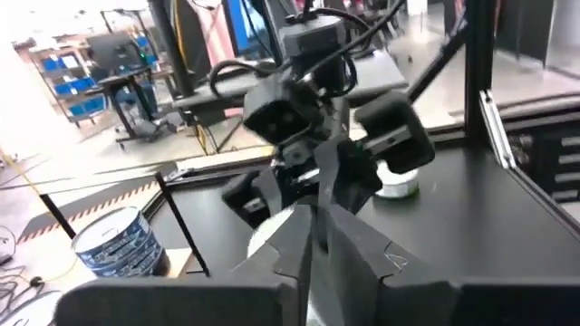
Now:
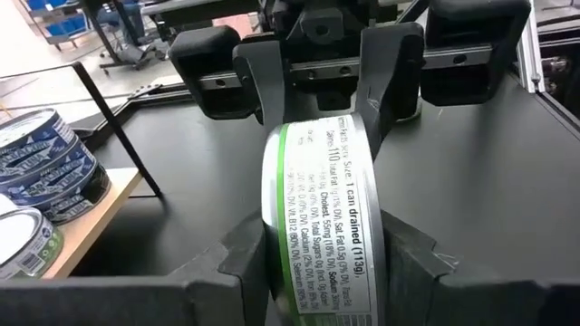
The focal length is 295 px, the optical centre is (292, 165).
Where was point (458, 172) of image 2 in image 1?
[453, 240]
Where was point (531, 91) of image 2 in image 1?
[505, 166]
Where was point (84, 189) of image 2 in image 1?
[155, 270]
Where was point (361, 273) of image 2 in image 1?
moved
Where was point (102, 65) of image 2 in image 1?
[118, 140]
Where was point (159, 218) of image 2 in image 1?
hidden
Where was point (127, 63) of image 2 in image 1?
[141, 137]
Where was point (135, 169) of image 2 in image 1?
[189, 249]
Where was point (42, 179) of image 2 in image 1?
[128, 264]
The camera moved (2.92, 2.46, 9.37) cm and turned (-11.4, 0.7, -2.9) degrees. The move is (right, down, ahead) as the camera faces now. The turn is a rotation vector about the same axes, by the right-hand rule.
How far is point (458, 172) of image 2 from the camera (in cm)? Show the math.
In image 1: (453, 240)
Lens distortion: small
Corrected for the turn = (453, 240) rotated by (11.4, -0.7, 2.9) degrees = (441, 187)
Parallax in x = 441 − 458 = -17 px
Pixels from centre = 441 − 292 = 149 px
Depth = (focal length × move right − pixels from centre × move ahead) / parallax = (295 × 2.92 − 149 × 9.37) / (-17) = (861.4 − 1396.13) / (-17) = -534.73 / (-17) = 31.5 cm
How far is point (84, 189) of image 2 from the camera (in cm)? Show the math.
In image 1: (155, 270)
Lens distortion: small
Corrected for the turn = (155, 270) rotated by (11.4, -0.7, 2.9) degrees = (154, 201)
Parallax in x = 154 − 84 = 70 px
Pixels from centre = 154 − 292 = -138 px
Depth = (focal length × move right − pixels from centre × move ahead) / parallax = (295 × 2.92 − (-138) × 9.37) / 70 = (861.4 − (-1293.06)) / 70 = 2154.46 / 70 = 30.8 cm
